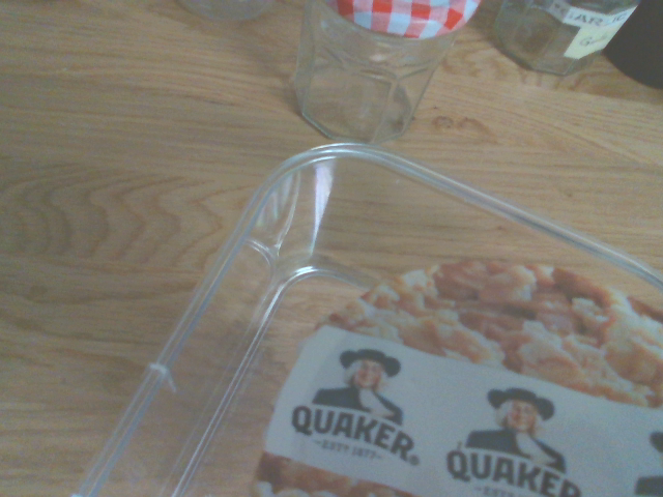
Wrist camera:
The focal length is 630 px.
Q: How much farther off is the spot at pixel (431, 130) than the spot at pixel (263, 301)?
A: 7.3 cm
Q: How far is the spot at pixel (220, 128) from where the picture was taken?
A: 33.8 cm
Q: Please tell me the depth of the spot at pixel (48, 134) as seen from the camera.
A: 31.7 cm
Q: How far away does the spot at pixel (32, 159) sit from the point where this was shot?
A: 30.8 cm
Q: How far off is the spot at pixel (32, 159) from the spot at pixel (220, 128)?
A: 9.3 cm
